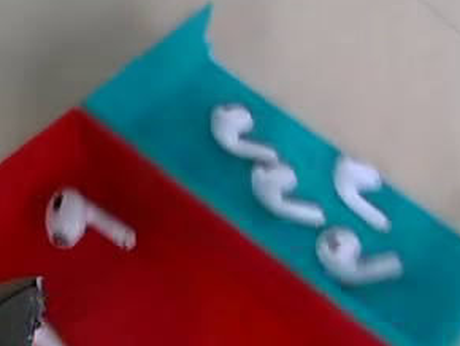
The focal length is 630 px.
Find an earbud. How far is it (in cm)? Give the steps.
Position in the image: (340, 249)
Opposite edges: (318, 241), (388, 278)
Span in pixels = sqrt((388 - 318)^2 + (278 - 241)^2) = 79 px
Actual span ≈ 2.9 cm
Depth = focal length * actual span / span in pixels = 630 * 2.9 / 79 = 23.1 cm
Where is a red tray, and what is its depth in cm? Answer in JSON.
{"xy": [192, 313], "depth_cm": 21.9}
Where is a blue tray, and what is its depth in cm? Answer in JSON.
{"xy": [184, 72], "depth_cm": 26.5}
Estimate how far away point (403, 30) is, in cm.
31.6
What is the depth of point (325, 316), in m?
0.207
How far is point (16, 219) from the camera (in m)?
0.223
